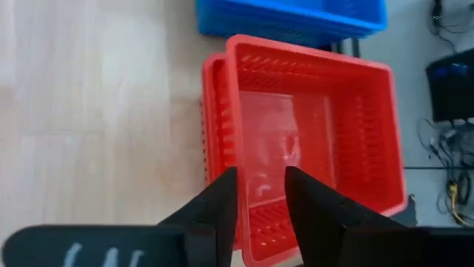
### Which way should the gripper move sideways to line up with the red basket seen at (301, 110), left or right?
right

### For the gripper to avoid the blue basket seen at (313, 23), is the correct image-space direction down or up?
down

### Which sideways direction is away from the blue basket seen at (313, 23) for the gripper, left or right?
left

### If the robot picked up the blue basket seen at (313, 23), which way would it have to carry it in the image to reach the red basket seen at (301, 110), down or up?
down

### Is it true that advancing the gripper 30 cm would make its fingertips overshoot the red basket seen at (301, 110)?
Yep.

